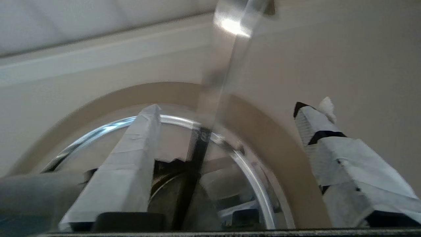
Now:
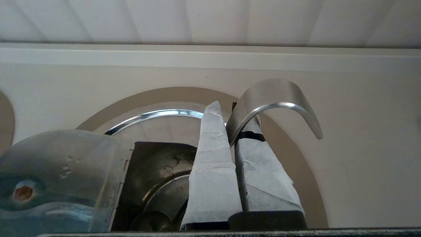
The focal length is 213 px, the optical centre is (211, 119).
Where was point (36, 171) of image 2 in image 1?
out of view
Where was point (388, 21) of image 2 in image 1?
out of view
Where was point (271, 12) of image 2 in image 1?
out of view
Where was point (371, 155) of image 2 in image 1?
[395, 117]
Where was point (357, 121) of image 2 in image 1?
[369, 77]
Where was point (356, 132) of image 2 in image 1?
[370, 91]
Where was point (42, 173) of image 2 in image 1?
out of view
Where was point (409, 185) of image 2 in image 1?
out of view
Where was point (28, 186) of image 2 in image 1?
out of view
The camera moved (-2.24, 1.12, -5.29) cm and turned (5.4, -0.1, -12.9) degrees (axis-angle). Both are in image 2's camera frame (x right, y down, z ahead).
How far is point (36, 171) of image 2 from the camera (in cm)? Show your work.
Same point in image 1: out of view, so can't triangulate
Depth: about 20.4 cm
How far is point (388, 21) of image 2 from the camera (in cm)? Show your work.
Same point in image 1: out of view, so can't triangulate
Depth: about 25.0 cm
